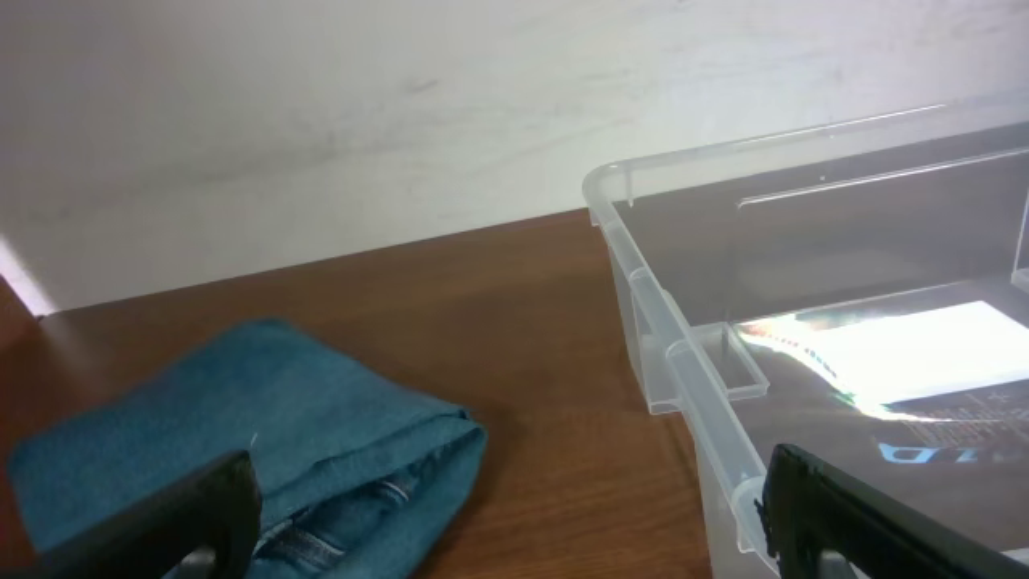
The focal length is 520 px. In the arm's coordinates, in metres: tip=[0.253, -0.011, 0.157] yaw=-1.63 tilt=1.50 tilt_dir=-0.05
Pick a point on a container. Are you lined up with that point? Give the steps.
Container: pixel (820, 254)
Where the gripper would land if lowered straight down: below the picture
Error right in the picture ≈ 0.194 m
Error up in the picture ≈ 0.258 m
Picture right, in the arm's axes = (cos(yaw), sin(yaw)) = (cos(-1.63), sin(-1.63)) = (-0.059, -0.998)
Picture up, in the arm's axes = (-sin(yaw), cos(yaw)) = (0.998, -0.059)
Move = error right × picture right + error up × picture up = 0.194 × (-0.059, -0.998) + 0.258 × (0.998, -0.059) = (0.246, -0.209) m
New position = tip + move = (0.253, -0.011) + (0.246, -0.209) = (0.499, -0.220) m
Length of the move = √(0.246² + (-0.209)²) = 0.323 m
Lined up (within 0.02 m)? 0.323 ≥ 0.02, so no
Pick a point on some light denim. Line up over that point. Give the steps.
Light denim: pixel (365, 451)
Where the gripper would land if lowered straight down: below the picture
Error right in the picture ≈ -0.096 m
Error up in the picture ≈ 0.124 m
Picture right, in the arm's axes = (cos(yaw), sin(yaw)) = (cos(-1.63), sin(-1.63)) = (-0.059, -0.998)
Picture up, in the arm's axes = (-sin(yaw), cos(yaw)) = (0.998, -0.059)
Move = error right × picture right + error up × picture up = -0.096 × (-0.059, -0.998) + 0.124 × (0.998, -0.059) = (0.129, 0.088) m
New position = tip + move = (0.253, -0.011) + (0.129, 0.088) = (0.382, 0.077) m
Length of the move = √(0.129² + 0.088²) = 0.156 m
Already lined up (within 0.02 m)? 0.156 ≥ 0.02, so no
